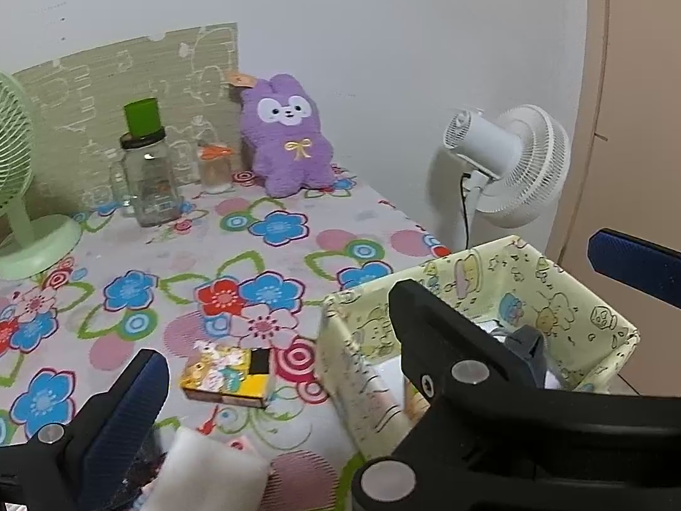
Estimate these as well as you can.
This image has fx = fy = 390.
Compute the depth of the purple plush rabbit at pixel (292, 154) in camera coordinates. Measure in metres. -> 0.595 metres
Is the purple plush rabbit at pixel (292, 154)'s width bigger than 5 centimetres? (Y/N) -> Y
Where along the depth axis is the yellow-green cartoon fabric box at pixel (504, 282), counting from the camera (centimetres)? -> 32.9 centimetres
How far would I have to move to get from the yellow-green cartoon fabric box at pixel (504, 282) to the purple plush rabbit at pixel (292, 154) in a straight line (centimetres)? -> 38.4 centimetres
